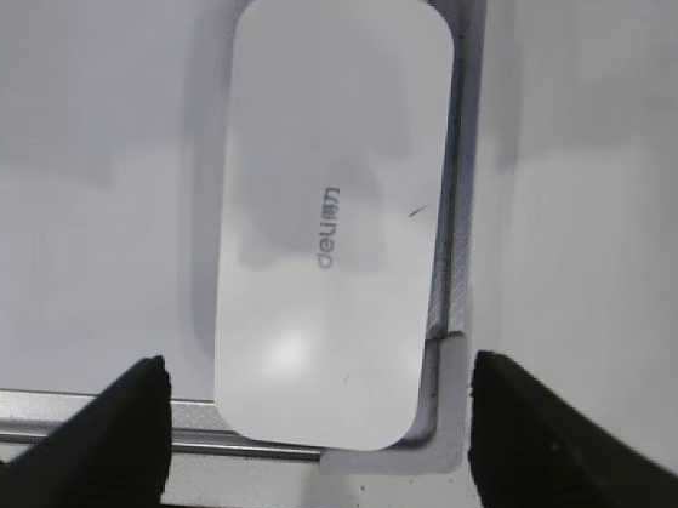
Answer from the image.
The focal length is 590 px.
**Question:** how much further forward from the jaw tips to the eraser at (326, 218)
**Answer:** 58 millimeters ahead.

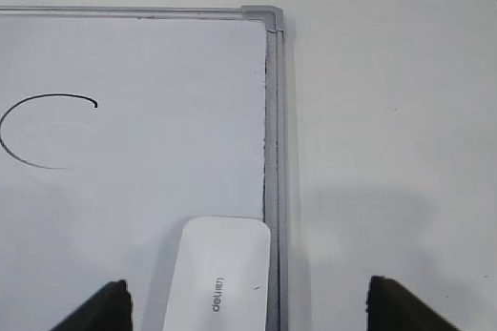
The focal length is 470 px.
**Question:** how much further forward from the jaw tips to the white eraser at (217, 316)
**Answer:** 128 millimeters ahead.

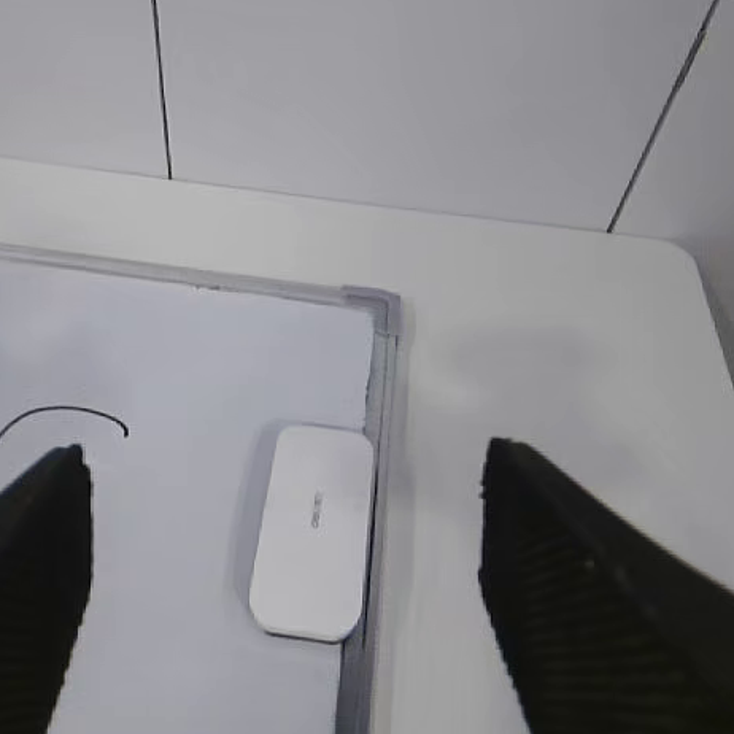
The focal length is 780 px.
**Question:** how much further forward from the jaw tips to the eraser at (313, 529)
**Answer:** 258 millimeters ahead.

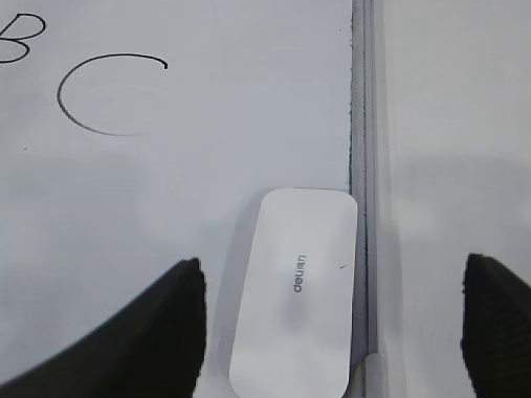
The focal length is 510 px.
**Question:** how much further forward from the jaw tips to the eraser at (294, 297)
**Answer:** 128 millimeters ahead.

